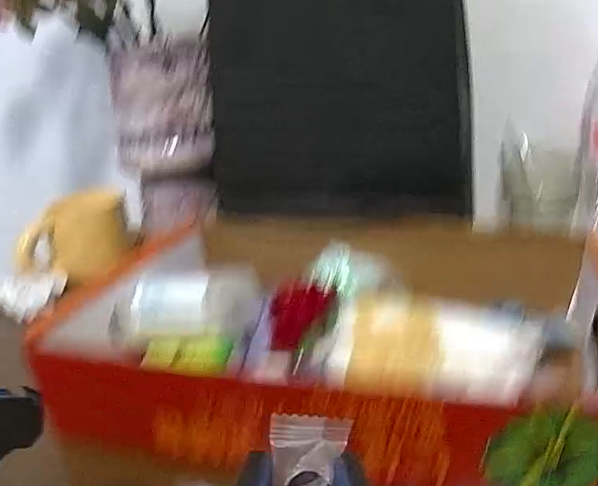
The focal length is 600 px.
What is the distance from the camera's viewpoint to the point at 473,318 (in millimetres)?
346

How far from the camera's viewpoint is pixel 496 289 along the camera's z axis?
448 mm

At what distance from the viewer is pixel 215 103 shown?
1.971 feet

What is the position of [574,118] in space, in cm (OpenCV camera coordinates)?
(28.8, -13.9, 57.5)

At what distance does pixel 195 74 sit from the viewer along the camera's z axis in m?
0.632

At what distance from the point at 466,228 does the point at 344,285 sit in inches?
4.25

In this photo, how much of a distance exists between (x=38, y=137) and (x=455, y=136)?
26.16 inches

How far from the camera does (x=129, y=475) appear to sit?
306mm

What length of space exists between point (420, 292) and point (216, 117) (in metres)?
0.283

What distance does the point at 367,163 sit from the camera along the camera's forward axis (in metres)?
0.560

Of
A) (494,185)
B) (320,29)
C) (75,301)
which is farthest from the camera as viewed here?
(494,185)

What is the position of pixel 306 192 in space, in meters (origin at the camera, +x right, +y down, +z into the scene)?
(0.007, -0.050, 0.594)

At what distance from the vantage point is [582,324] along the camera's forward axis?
38.7 cm

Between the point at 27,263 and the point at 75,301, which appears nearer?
the point at 75,301

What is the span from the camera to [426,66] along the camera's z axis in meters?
0.508

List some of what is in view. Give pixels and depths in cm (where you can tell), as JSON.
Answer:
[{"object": "orange cardboard box", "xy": [349, 429]}, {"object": "yellow mug", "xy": [85, 231], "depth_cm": 60.6}, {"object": "black paper bag", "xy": [342, 68], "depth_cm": 54.3}]

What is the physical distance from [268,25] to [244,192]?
0.174 m

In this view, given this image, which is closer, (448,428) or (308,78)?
(448,428)
